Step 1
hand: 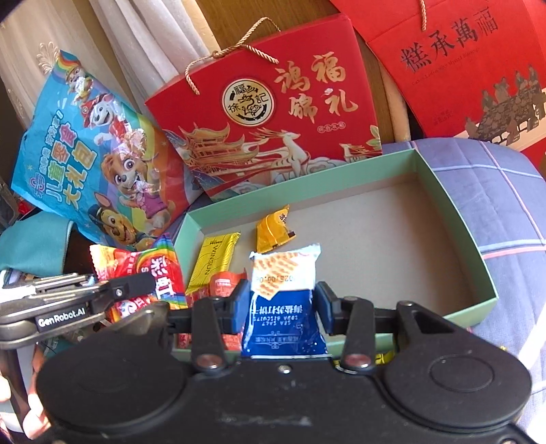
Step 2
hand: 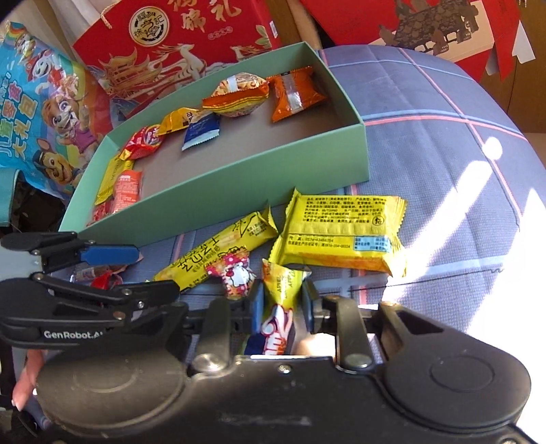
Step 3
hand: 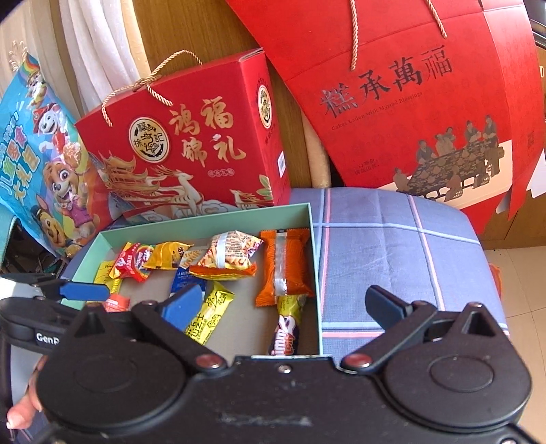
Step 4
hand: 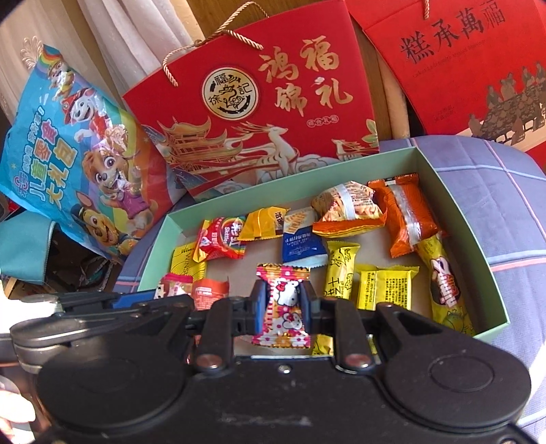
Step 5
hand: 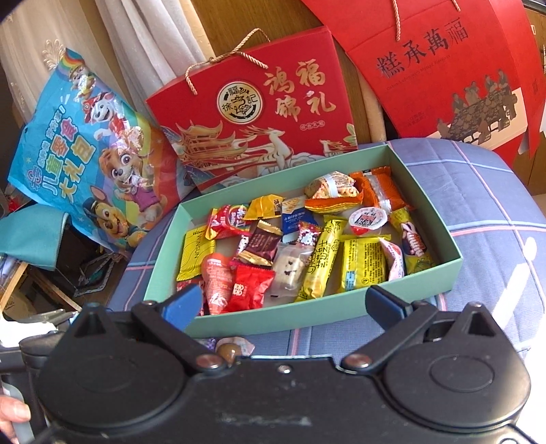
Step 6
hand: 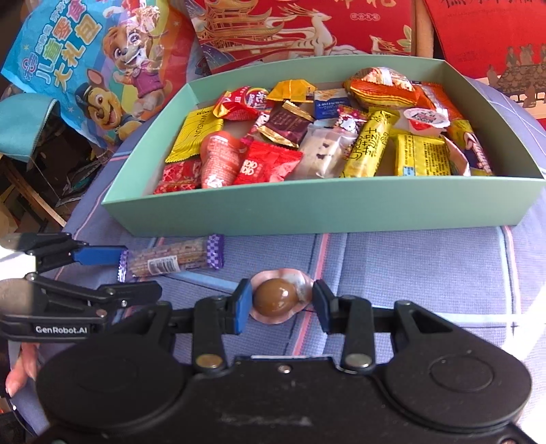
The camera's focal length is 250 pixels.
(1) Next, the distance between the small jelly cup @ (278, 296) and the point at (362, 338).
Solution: Approximately 7.2cm
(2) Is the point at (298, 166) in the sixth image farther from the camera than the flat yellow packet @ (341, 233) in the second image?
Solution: Yep
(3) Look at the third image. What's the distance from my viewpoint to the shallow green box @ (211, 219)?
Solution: Approximately 35.5cm
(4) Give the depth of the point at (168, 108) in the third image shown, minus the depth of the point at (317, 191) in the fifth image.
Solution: -6.5cm
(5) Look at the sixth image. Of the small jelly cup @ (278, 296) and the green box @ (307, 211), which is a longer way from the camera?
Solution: The green box
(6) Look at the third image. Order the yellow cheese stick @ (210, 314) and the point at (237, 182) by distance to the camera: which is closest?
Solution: The yellow cheese stick @ (210, 314)
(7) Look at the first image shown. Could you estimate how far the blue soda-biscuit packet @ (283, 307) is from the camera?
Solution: Approximately 12.4cm
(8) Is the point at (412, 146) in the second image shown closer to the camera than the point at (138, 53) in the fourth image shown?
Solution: Yep
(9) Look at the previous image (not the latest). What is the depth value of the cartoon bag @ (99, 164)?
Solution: Approximately 44.8cm
